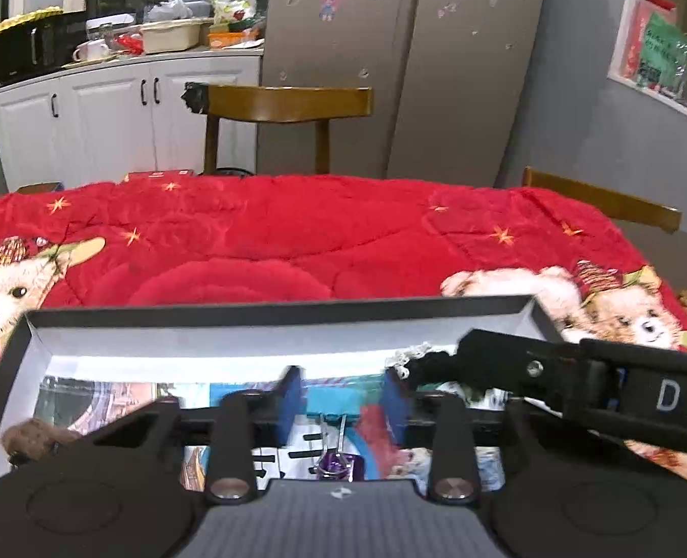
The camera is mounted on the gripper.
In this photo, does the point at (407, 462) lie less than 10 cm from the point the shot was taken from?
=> No.
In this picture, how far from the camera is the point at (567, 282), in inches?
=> 12.0 in.
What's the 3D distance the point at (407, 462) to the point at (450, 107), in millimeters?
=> 1265 mm.
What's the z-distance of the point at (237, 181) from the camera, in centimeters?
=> 37.9 cm.
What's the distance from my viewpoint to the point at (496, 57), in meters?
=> 1.076 m.
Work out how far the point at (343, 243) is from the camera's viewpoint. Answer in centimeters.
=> 31.5 cm.
